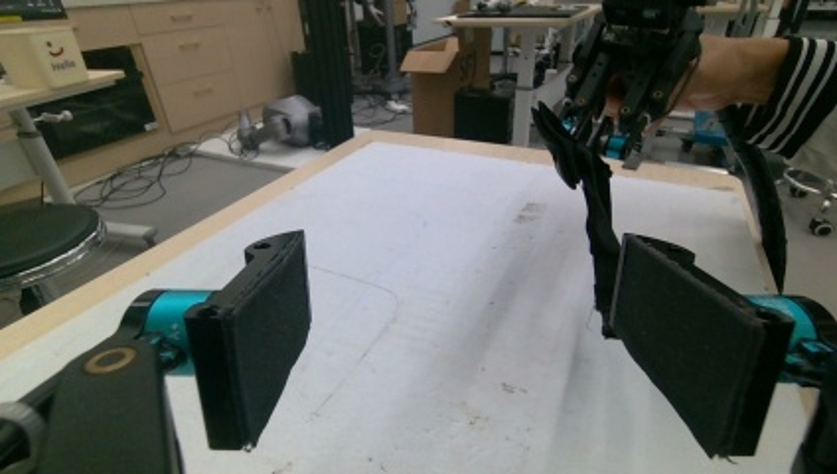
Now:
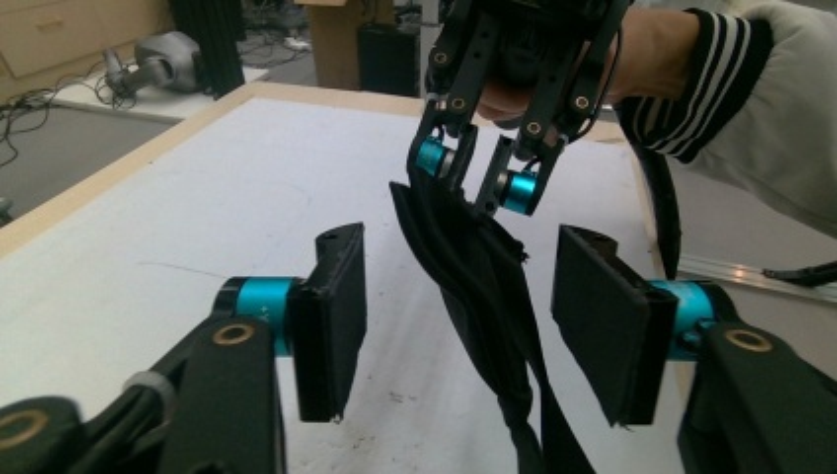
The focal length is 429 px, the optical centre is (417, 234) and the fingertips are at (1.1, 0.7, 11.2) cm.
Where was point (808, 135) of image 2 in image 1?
out of view
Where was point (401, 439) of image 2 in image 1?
[514, 422]
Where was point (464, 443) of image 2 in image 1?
[573, 434]
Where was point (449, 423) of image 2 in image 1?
[559, 415]
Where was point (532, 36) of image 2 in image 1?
[633, 63]
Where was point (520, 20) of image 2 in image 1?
[625, 54]
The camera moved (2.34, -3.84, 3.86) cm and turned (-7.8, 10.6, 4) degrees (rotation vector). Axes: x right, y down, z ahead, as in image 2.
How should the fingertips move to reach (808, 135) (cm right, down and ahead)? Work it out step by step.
Match in image 1: out of view, so can't triangulate
Depth ≈ 24.3 cm
Right of the camera ≈ 22.4 cm
Down from the camera ≈ -5.7 cm
From the fingertips = (right, down, depth) - fingertips = (22.4, -5.7, 24.3) - (1.1, 0.7, 11.2) = (21.3, -6.4, 13.1) cm
Between the fingers? no
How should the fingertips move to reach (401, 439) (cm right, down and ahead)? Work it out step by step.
Match in image 1: (514, 422)
Lens distortion: small
Corrected for the turn = (514, 422) rotated by (7.8, -10.6, -4) degrees = (440, 348)
Disparity in y = 348 - 439 = -91 px
Pixels from centre = 348 - 234 = 114 px
Depth = (focal length · move down - pixels from centre · move ahead) / disparity = (429 · (-3.84) - 114 · 3.86) / (-91) = (-1647.36 - 440.04) / (-91) = -2087.4 / (-91) = 22.9 cm
Right of the camera = (x - centre x) · depth / focal length = (401 - 417) · 22.9 / 429 = -0.9 cm
Down from the camera = (y - centre y) · depth / focal length = (439 - 234) · 22.9 / 429 = 10.9 cm
From the fingertips = (right, down, depth) - fingertips = (-0.9, 10.9, 22.9) - (1.1, 0.7, 11.2) = (-2.0, 10.2, 11.7) cm
Between the fingers? no
